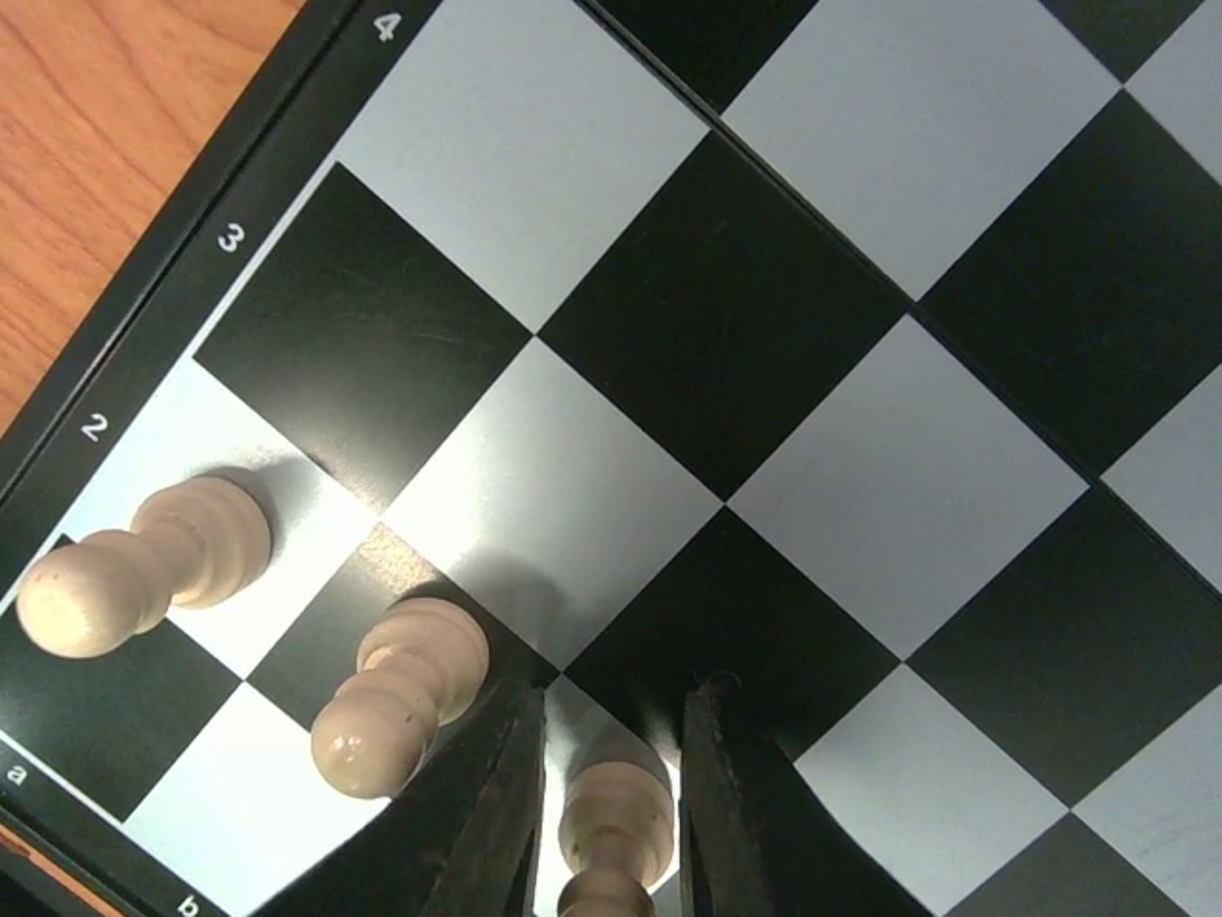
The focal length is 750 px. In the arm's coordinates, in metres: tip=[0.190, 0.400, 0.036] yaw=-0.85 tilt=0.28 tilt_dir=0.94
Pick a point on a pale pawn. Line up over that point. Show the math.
Pale pawn: at (613, 828)
Where the gripper would land: (622, 703)
Gap right in the image ≈ 0.000 m
Gap up in the image ≈ -0.012 m
Image right, in the arm's axes = (cos(yaw), sin(yaw)) = (cos(-0.85), sin(-0.85)) = (0.660, -0.751)
Image up, in the arm's axes = (-sin(yaw), cos(yaw)) = (0.751, 0.660)
Move = gap right * image right + gap up * image up = 0.000 * (0.660, -0.751) + (-0.012) * (0.751, 0.660) = (-0.009, -0.008) m
New position = tip + move = (0.190, 0.400) + (-0.009, -0.008) = (0.181, 0.392) m
Distance to move = sqrt((-0.009)^2 + (-0.008)^2) = 0.012 m
Lined up already (within 0.02 m)? 0.012 < 0.02, so yes
